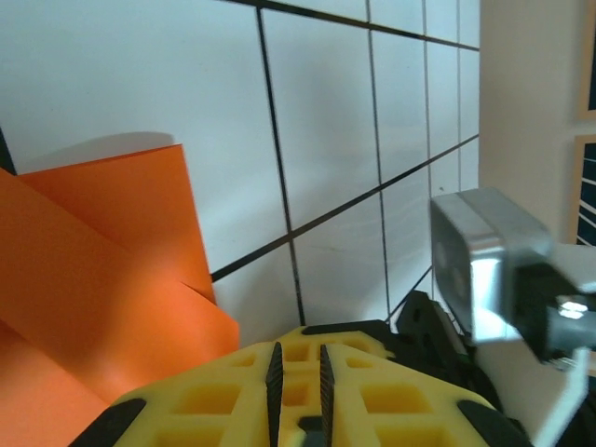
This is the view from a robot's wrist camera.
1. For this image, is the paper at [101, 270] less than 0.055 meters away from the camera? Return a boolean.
False
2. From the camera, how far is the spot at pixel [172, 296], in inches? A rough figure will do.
5 inches
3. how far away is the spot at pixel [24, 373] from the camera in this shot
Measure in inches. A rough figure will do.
4 inches
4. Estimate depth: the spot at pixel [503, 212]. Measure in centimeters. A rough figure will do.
12 centimeters
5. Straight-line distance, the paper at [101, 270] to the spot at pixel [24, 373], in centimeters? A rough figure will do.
3 centimeters
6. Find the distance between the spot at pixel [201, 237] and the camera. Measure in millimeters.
134 millimeters
